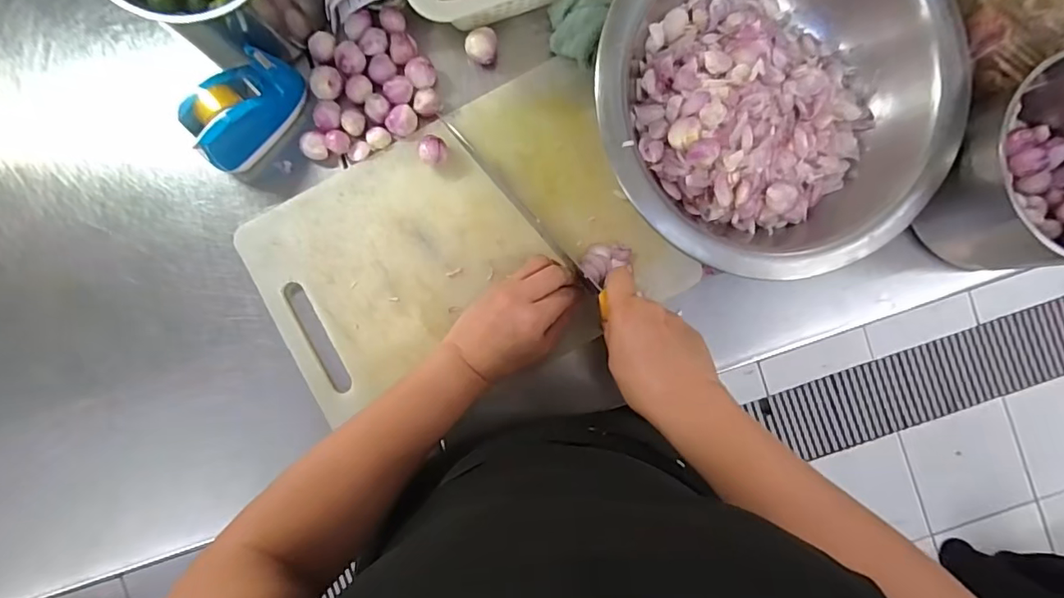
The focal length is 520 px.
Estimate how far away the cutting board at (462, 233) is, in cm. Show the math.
Edges: (303, 380), (633, 206)
Real size: about 36.4 cm
Apparent size = sqrt((633 - 303)^2 + (380 - 206)^2) = 373 px
Distance = focal length * real size / apparent size = 520 * 36.4 / 373 = 50.7 cm
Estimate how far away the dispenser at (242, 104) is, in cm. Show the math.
Edges: (201, 154), (293, 66)
Real size: about 11.7 cm
Apparent size = sqrt((293 - 201)^2 + (154 - 66)^2) = 127 px
Distance = focal length * real size / apparent size = 520 * 11.7 / 127 = 47.9 cm
